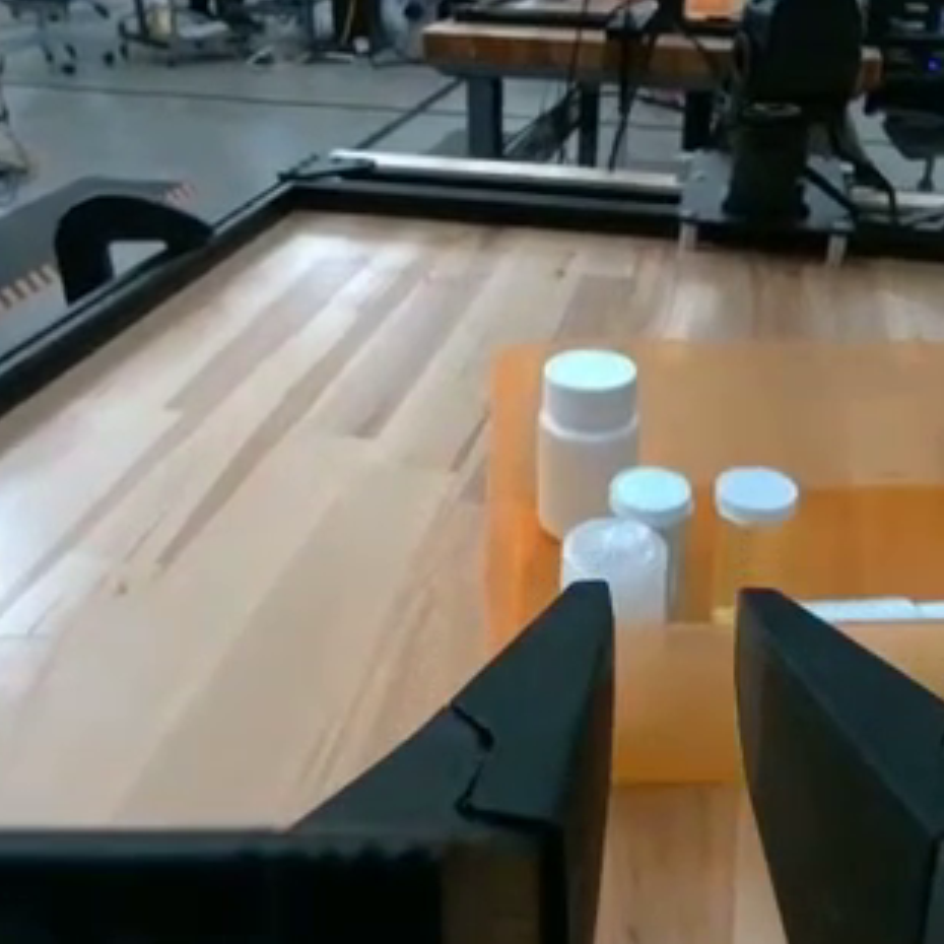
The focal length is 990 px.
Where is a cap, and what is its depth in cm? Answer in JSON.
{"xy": [753, 488], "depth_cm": 32.7}
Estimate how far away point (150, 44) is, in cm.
464.0
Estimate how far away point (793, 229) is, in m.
0.720
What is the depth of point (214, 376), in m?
0.528
